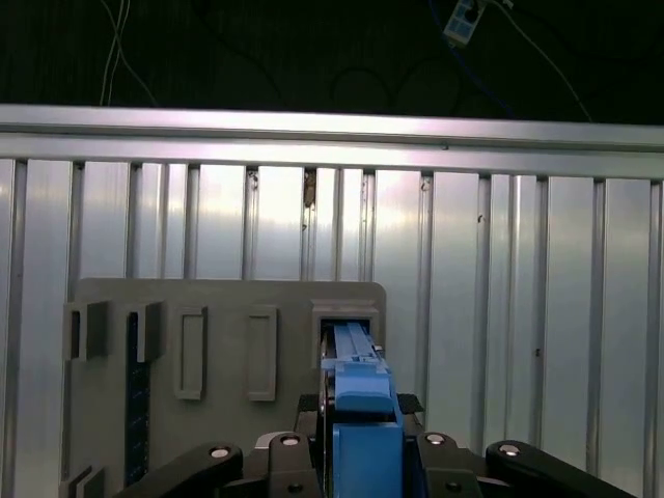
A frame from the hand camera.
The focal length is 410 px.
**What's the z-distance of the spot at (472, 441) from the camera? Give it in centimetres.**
28.0 centimeters

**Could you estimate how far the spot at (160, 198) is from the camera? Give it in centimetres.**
28.2 centimeters

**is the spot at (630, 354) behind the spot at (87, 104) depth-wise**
No

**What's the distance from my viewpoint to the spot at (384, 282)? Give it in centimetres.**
28.2 centimeters

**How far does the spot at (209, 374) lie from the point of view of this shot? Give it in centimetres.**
27.0 centimeters

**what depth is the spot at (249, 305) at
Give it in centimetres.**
27.0 centimeters

